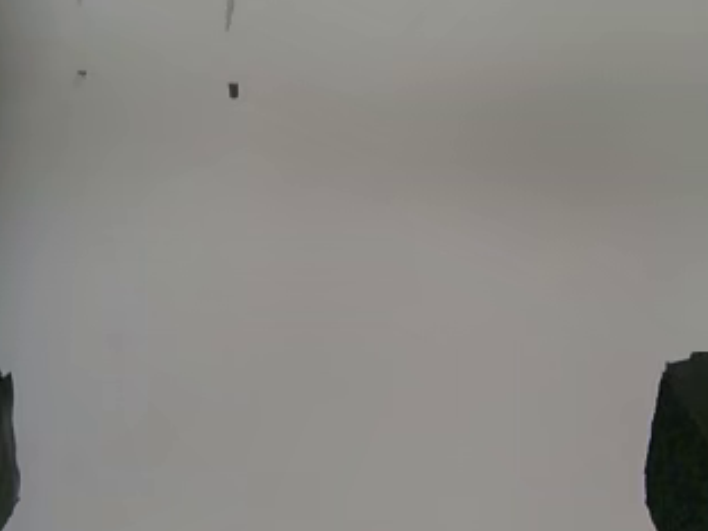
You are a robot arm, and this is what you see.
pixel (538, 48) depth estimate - 14in.
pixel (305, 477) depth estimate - 12in.
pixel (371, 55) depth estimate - 14in.
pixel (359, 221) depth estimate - 13in.
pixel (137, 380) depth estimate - 13in.
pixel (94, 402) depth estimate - 13in.
